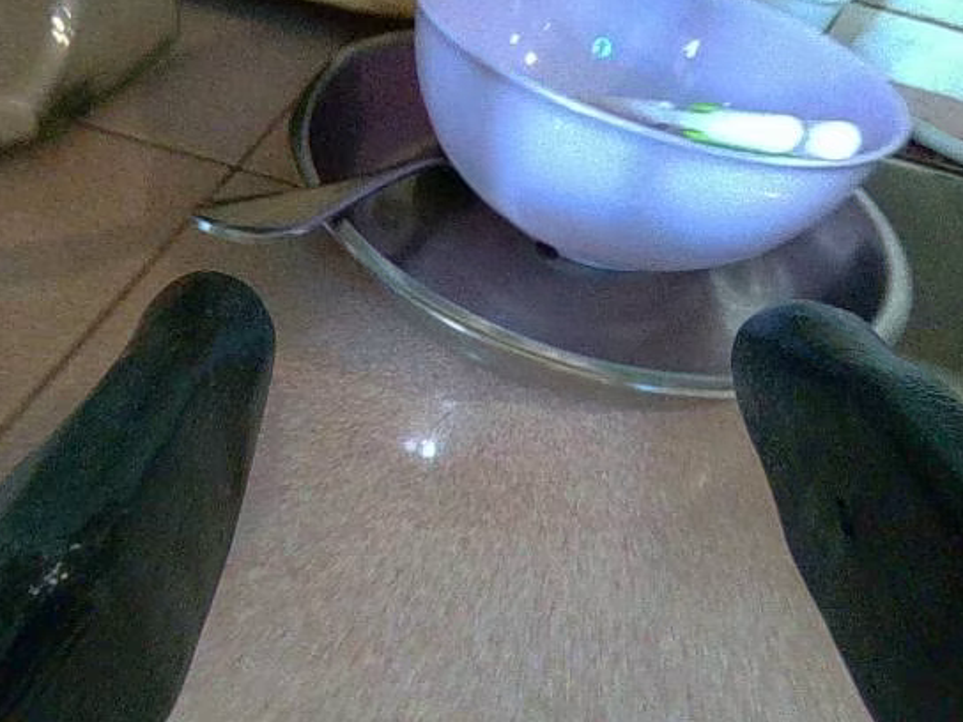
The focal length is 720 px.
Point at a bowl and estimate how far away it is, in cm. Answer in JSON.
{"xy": [530, 30], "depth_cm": 24.2}
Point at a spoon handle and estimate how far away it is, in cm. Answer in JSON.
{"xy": [285, 213], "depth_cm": 16.0}
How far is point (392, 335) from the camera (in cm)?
18.9
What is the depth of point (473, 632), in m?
0.14
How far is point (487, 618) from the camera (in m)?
0.14
